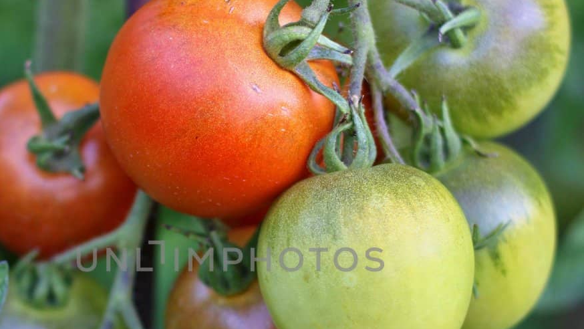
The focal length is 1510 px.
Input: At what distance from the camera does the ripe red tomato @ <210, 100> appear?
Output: 36.9 centimetres
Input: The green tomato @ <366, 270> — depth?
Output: 35.5 centimetres
